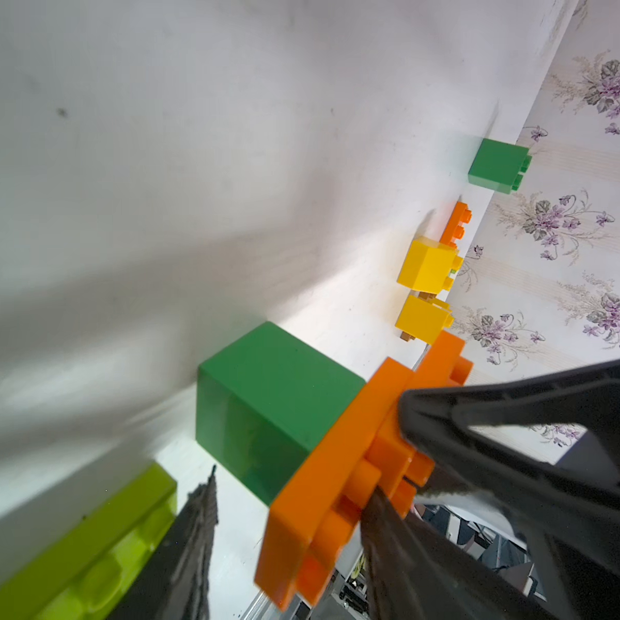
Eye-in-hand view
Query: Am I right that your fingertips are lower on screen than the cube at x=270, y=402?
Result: Yes.
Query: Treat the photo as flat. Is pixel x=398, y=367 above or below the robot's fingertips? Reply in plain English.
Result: Pixel x=398, y=367 appears above the robot's fingertips in the photo.
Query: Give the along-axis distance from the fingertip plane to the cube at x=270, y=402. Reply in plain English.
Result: Counting only the direction the gripper points, the cube at x=270, y=402 is ahead of the jaw tips by 1.3 cm.
